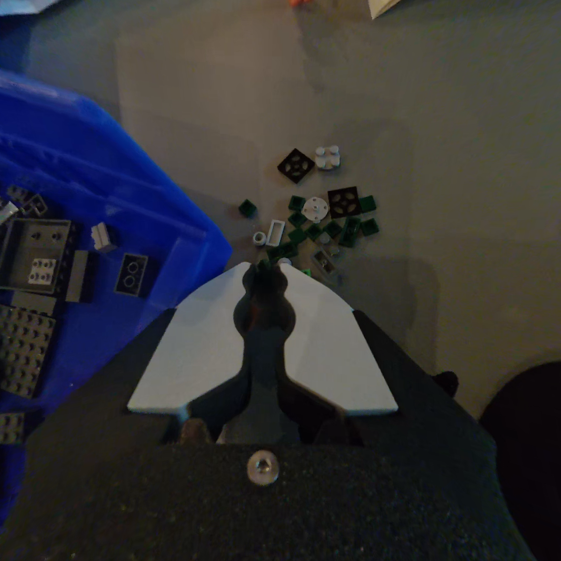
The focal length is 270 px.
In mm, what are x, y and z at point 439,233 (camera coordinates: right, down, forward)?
(83, -25, 146)

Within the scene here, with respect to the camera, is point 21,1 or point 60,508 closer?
point 60,508

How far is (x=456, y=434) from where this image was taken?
0.198 ft

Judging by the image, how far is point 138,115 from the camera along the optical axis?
0.620 feet

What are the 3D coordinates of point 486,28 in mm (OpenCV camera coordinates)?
(120, -148, 165)

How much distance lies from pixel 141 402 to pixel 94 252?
143 millimetres

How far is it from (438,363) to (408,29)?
201 millimetres

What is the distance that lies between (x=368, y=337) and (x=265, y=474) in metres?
0.050

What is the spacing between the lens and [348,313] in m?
0.095

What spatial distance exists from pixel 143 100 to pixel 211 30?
0.071 m

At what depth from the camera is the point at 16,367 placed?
15.7 cm

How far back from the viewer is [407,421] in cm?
6.2

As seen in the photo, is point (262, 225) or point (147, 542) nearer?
point (147, 542)

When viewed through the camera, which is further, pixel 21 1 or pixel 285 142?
pixel 21 1

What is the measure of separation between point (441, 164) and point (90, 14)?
11.73 inches

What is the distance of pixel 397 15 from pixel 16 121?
21.8 cm

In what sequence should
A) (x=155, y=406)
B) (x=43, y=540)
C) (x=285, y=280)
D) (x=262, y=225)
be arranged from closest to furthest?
(x=43, y=540) < (x=155, y=406) < (x=285, y=280) < (x=262, y=225)

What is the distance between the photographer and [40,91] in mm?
62

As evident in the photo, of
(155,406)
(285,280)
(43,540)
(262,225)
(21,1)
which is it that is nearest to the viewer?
(43,540)

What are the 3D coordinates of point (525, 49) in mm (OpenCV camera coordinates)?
(138, -130, 159)

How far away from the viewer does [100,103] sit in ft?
0.643

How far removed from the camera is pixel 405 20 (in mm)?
174

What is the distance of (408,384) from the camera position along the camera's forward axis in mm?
71
